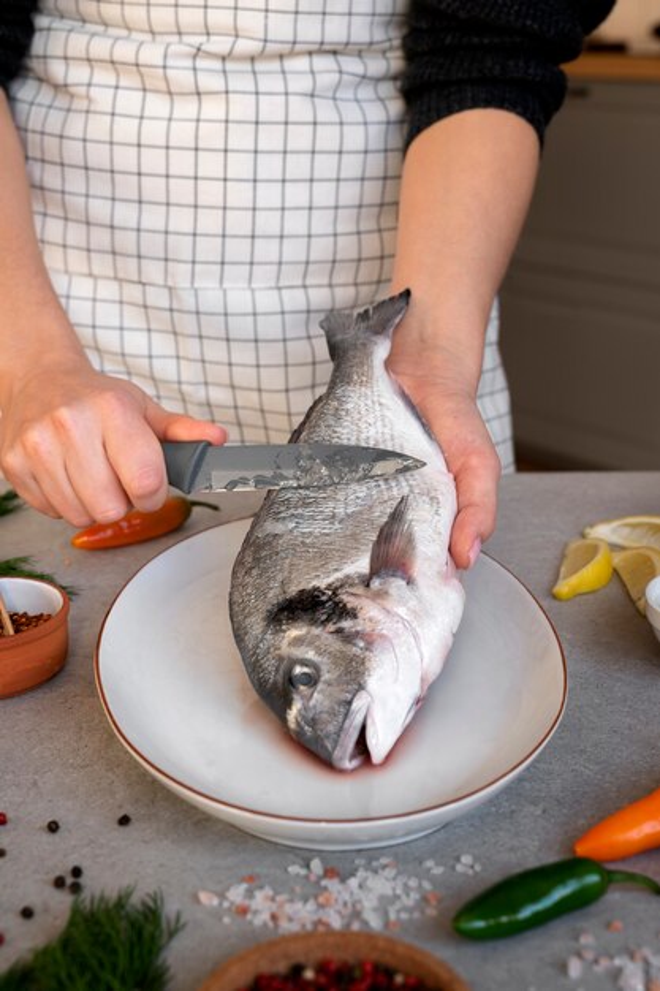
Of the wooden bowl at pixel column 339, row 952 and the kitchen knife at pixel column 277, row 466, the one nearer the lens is the wooden bowl.
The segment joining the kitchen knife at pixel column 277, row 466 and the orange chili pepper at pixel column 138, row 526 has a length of 0.195 m.
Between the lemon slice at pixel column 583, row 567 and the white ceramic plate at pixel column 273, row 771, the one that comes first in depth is the white ceramic plate.
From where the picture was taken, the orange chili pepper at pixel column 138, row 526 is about 1.120 m away.
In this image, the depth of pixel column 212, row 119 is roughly 1.240 m.
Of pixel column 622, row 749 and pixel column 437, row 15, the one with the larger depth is pixel column 437, row 15.
